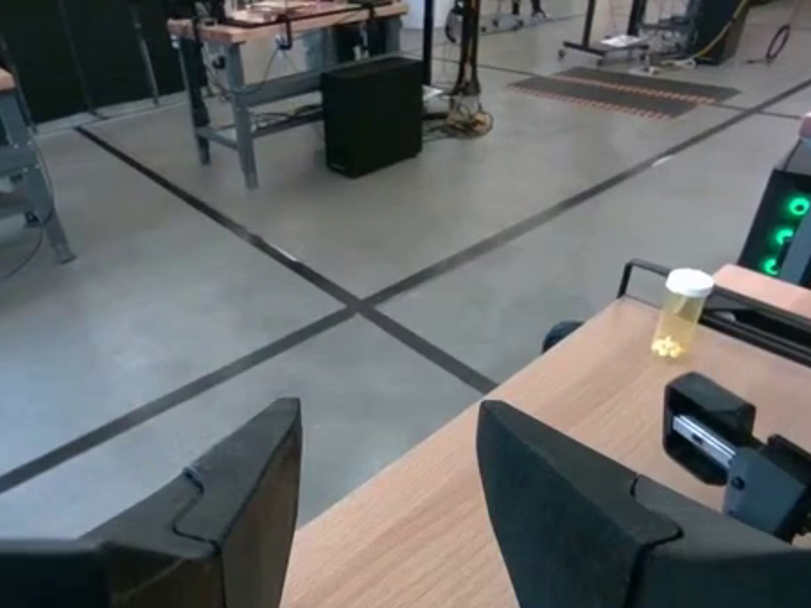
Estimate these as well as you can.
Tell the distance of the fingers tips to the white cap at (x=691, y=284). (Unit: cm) around 35.0 centimetres
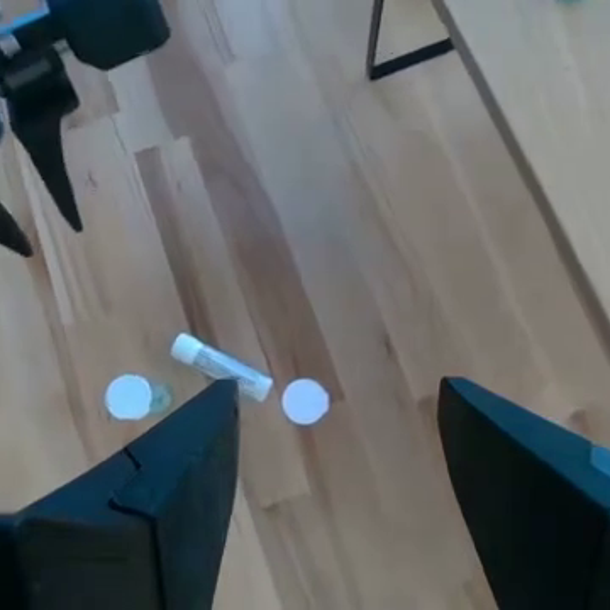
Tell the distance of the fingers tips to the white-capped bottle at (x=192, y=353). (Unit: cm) around 29.2 centimetres
